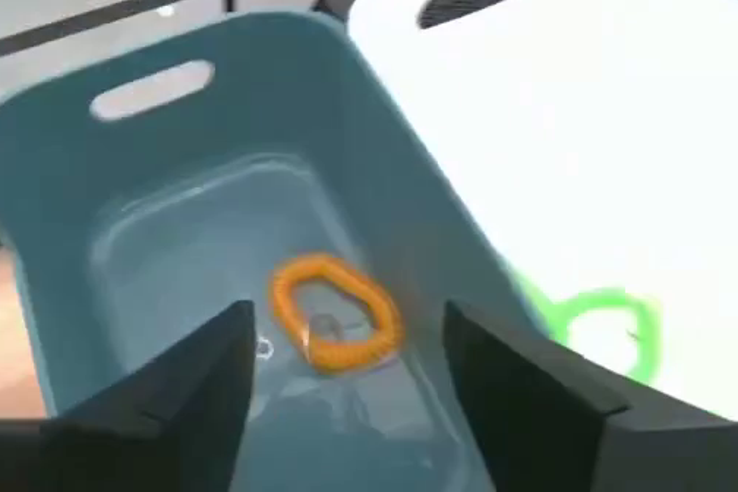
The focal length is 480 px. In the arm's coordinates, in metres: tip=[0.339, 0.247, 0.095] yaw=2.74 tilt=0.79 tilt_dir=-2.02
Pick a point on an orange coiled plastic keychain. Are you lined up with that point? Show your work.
Orange coiled plastic keychain: at (333, 312)
Where the gripper would land if lowered straight down: (315, 377)
Error right in the image ~ 0.008 m
Error up in the image ~ 0.027 m
Image right, in the arm's axes = (cos(yaw), sin(yaw)) = (cos(2.74), sin(2.74)) = (-0.920, 0.391)
Image up, in the arm's axes = (-sin(yaw), cos(yaw)) = (-0.391, -0.920)
Move = error right * image right + error up * image up = 0.008 * (-0.920, 0.391) + 0.027 * (-0.391, -0.920) = (-0.018, -0.022) m
Target = tip + move = (0.339, 0.247) + (-0.018, -0.022) = (0.321, 0.225) m
Distance to move = sqrt((-0.018)**2 + (-0.022)**2) = 0.028 m
Lined up (within 0.02 m)? 0.028 >= 0.02, so no
